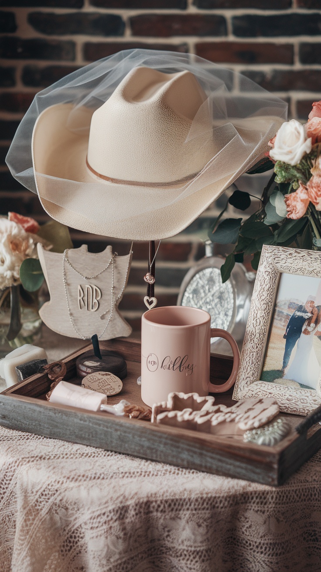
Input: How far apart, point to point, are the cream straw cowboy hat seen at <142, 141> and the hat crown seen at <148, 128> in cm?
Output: 1.6 cm
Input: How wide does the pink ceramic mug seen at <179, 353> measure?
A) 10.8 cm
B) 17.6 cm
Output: A
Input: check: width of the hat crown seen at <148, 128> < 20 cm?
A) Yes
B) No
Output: A
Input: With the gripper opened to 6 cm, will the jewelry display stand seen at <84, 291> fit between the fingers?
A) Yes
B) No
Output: B
